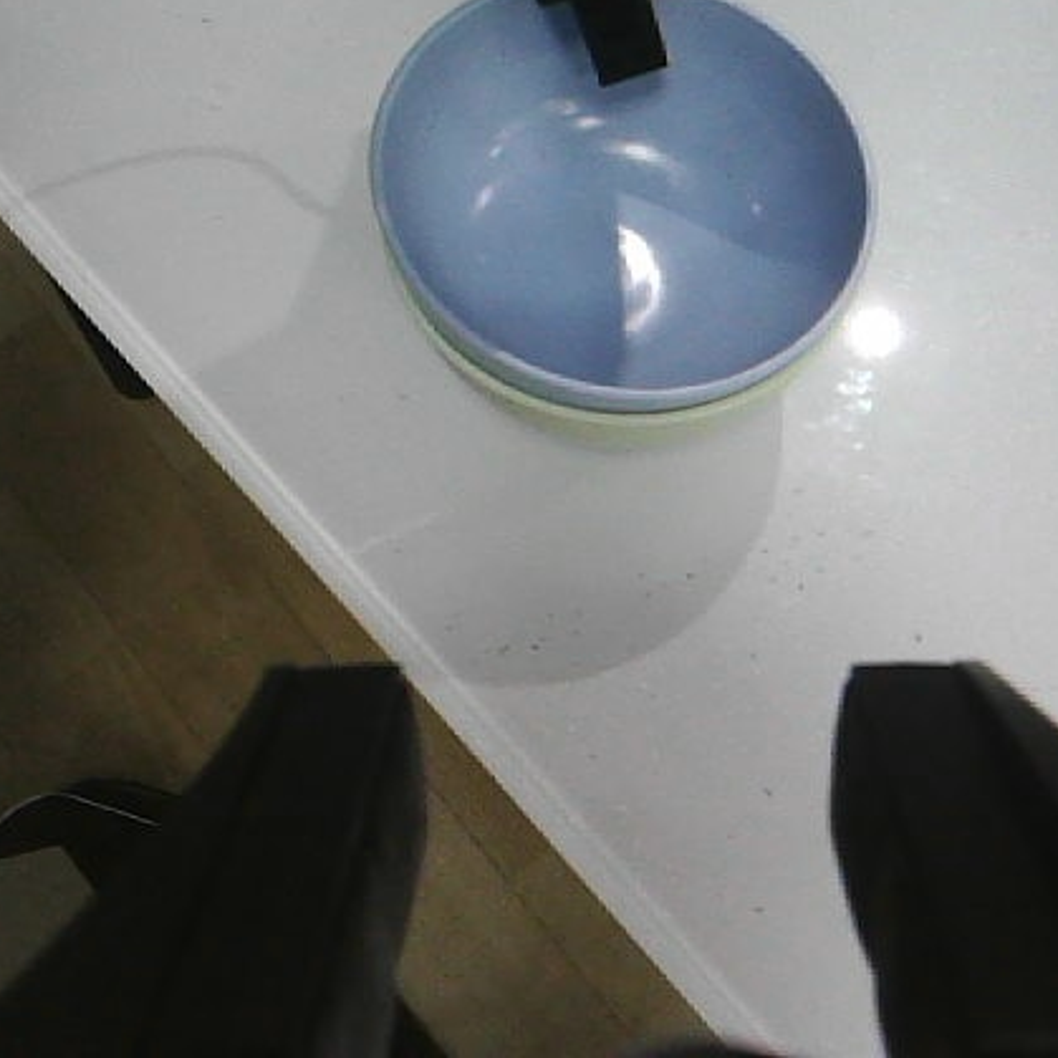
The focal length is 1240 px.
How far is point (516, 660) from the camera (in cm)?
34.3
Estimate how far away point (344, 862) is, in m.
0.084
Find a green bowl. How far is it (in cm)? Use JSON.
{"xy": [670, 417], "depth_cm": 31.9}
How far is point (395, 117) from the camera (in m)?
0.330
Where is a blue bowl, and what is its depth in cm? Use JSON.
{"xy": [617, 188], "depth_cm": 38.8}
